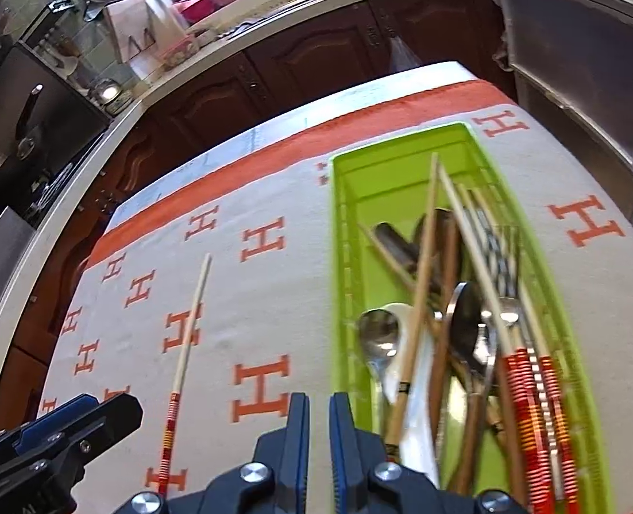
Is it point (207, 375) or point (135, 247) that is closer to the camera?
point (207, 375)

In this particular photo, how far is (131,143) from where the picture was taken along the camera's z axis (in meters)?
0.853

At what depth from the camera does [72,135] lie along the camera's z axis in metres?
0.851

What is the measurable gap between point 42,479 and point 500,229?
0.263 m

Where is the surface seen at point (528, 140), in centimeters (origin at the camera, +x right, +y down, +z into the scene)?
(19.6, -11.8, 27.6)

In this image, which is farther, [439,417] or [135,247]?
[135,247]

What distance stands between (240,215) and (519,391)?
31.8 cm

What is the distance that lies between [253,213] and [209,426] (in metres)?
0.221

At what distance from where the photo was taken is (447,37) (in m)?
0.826

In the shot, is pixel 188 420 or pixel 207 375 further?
pixel 207 375

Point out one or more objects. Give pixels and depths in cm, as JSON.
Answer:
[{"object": "metal spoon", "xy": [379, 335], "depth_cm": 19.7}]

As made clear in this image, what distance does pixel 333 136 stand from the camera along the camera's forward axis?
0.406 m

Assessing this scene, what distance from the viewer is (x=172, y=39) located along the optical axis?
1148 millimetres

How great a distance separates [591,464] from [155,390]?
31.4 centimetres

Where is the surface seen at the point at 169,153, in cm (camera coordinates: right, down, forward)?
(-46.0, -34.4, 101.8)

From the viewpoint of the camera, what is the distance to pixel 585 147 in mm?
630

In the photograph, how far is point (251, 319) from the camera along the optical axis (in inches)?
10.75

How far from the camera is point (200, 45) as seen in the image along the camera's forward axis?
116.4 centimetres
